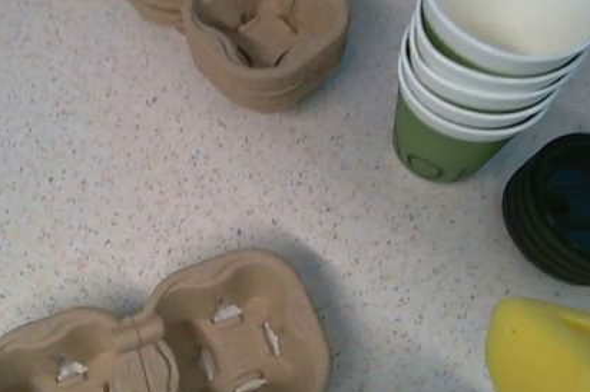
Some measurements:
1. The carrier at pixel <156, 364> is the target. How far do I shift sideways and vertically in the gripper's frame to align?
Left: 44 mm, down: 200 mm
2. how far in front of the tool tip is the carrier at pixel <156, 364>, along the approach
Approx. 160 mm
